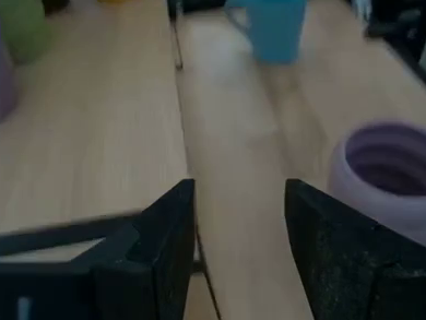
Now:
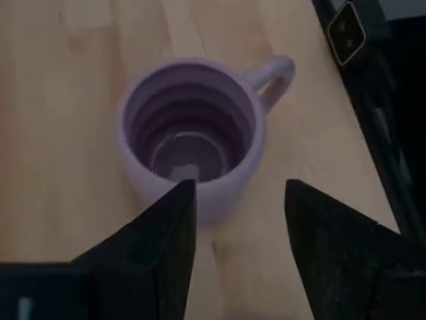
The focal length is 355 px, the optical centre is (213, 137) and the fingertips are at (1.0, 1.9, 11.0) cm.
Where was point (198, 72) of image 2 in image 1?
[389, 134]
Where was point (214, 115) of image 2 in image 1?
[409, 170]
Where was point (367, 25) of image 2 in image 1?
out of view
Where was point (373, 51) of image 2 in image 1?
out of view
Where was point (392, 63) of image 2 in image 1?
out of view
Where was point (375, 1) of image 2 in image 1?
out of view
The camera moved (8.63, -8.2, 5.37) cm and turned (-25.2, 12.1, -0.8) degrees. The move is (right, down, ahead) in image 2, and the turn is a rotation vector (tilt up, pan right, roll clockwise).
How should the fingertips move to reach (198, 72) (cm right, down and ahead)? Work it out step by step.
Match in image 1: (389, 134)
Lens distortion: small
Without the rotation = (389, 134) rotated by (25.2, -12.1, 0.8) degrees = (316, -25)
Disparity in x = 316 - 198 = 118 px
Pixels from centre = 316 - 213 = 103 px
Depth = (focal length * move right - pixels from centre * move ahead) / disparity = (355 * 8.63 - 103 * 5.37) / 118 = (3063.65 - 553.11) / 118 = 2510.54 / 118 = 21.3 cm
Right of the camera = (x - centre x) * depth / focal length = (198 - 213) * 21.3 / 355 = -0.9 cm
Down from the camera = (y - centre y) * depth / focal length = (72 - 137) * 21.3 / 355 = -3.9 cm
Offset = (right, down, depth) - fingertips = (-0.9, -3.9, 21.3) - (1.0, 1.9, 11.0) = (-1.9, -5.8, 10.3) cm
Between the fingers? no
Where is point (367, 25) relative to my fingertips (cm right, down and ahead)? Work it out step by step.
Match in image 1: out of view, so can't triangulate
Depth by eye: about 28.7 cm
Right of the camera: about 12.6 cm
Down from the camera: about -9.1 cm
Offset = (right, down, depth) - fingertips = (12.6, -9.1, 28.7) - (1.0, 1.9, 11.0) = (11.6, -11.0, 17.7) cm
Between the fingers? no
